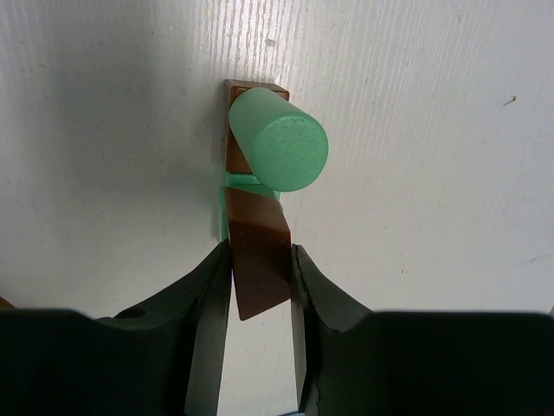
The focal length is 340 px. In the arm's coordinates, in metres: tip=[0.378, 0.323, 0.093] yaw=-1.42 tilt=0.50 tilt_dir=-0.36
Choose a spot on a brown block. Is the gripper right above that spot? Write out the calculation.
Brown block: pixel (258, 227)
Spot straight below the gripper: (262, 250)
Offset right in the picture ≈ -0.004 m
Offset up in the picture ≈ 0.019 m
Picture right, in the arm's axes = (cos(yaw), sin(yaw)) = (cos(-1.42), sin(-1.42)) = (0.150, -0.989)
Picture up, in the arm's axes = (-sin(yaw), cos(yaw)) = (0.989, 0.150)
Move = offset right × picture right + offset up × picture up = -0.004 × (0.150, -0.989) + 0.019 × (0.989, 0.150) = (0.018, 0.007) m
Goal = tip + move = (0.378, 0.323) + (0.018, 0.007) = (0.396, 0.330) m
Length of the move = √(0.018² + 0.007²) = 0.019 m
Lined up (within 0.02 m)? 0.019 < 0.02, so yes
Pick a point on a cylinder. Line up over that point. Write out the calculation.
Cylinder: pixel (281, 140)
Spot straight below the gripper: (262, 250)
Offset right in the picture ≈ 0.004 m
Offset up in the picture ≈ 0.052 m
Picture right, in the arm's axes = (cos(yaw), sin(yaw)) = (cos(-1.42), sin(-1.42)) = (0.150, -0.989)
Picture up, in the arm's axes = (-sin(yaw), cos(yaw)) = (0.989, 0.150)
Move = offset right × picture right + offset up × picture up = 0.004 × (0.150, -0.989) + 0.052 × (0.989, 0.150) = (0.052, 0.004) m
Goal = tip + move = (0.378, 0.323) + (0.052, 0.004) = (0.430, 0.327) m
Length of the move = √(0.052² + 0.004²) = 0.052 m
Lined up already (within 0.02 m)? 0.052 ≥ 0.02, so no
